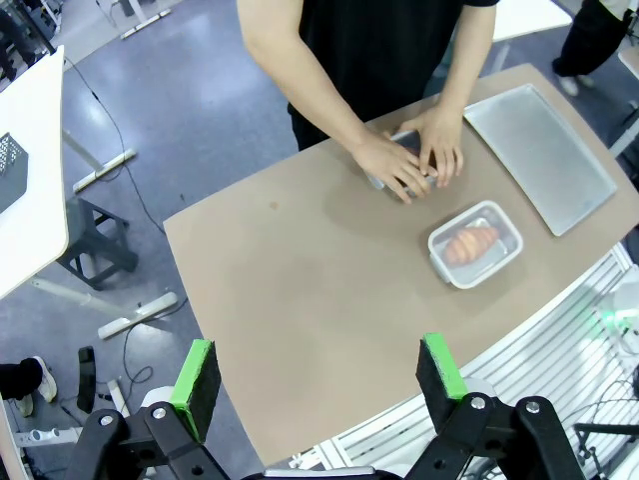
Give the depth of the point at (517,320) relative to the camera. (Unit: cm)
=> Approximately 68.0 centimeters.
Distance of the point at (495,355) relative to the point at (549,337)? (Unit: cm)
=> Approximately 16.7 centimeters.
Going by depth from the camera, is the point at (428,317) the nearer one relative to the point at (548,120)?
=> Yes.
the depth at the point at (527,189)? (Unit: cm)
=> Approximately 78.1 centimeters.
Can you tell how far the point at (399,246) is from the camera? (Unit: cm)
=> Approximately 75.8 centimeters.
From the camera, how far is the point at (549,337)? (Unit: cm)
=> Approximately 78.3 centimeters.
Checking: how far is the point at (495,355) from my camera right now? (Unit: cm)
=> Approximately 78.4 centimeters.
